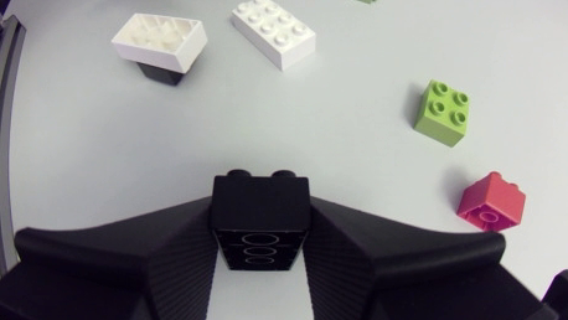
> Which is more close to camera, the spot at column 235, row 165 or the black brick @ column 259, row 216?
black brick @ column 259, row 216
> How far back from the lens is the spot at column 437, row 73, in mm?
188
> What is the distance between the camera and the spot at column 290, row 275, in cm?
14.3
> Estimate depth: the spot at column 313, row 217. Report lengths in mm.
93
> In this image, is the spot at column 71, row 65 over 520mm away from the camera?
no
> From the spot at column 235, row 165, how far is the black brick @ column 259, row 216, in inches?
3.2
